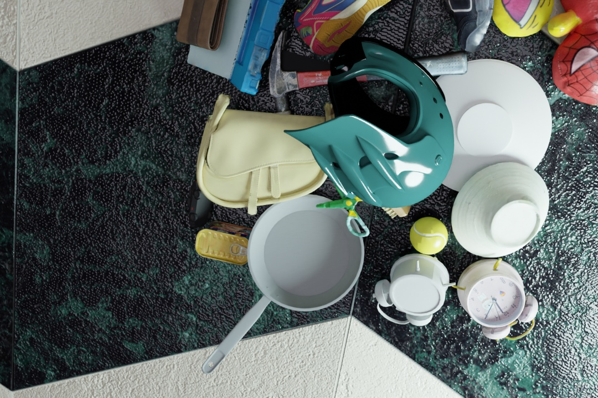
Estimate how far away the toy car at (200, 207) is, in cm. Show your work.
Opposite edges: (195, 180), (192, 228)
True size ~ 8.8 cm
Apparent size = sqrt((195 - 192)**2 + (228 - 180)**2) = 48 px
Focal length ~ 510 px
Distance from the camera = focal length * true size / apparent size = 510 * 8.8 / 48 = 93.5 cm
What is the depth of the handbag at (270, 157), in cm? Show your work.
Opposite edges: (196, 175), (326, 176)
True size ~ 21.5 cm
Apparent size = sqrt((326 - 196)**2 + (176 - 175)**2) = 130 px
Distance from the camera = focal length * true size / apparent size = 510 * 21.5 / 130 = 84.3 cm
